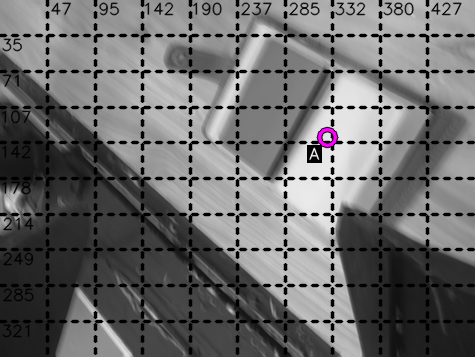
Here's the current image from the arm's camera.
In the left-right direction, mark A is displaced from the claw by 6.9 centimeters right.
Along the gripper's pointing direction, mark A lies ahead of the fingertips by 10.2 centimeters.
